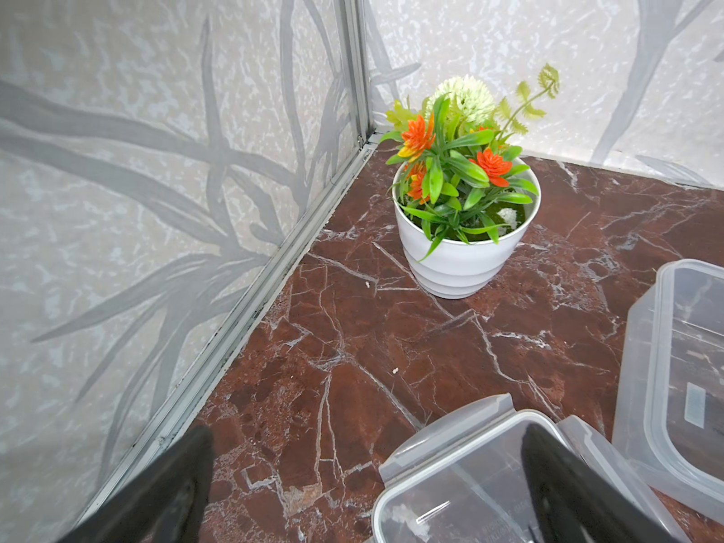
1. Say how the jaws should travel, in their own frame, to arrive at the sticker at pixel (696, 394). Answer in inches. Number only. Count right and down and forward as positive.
(11.4, 5.0, 5.1)
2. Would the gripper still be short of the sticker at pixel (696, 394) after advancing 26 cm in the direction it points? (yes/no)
No
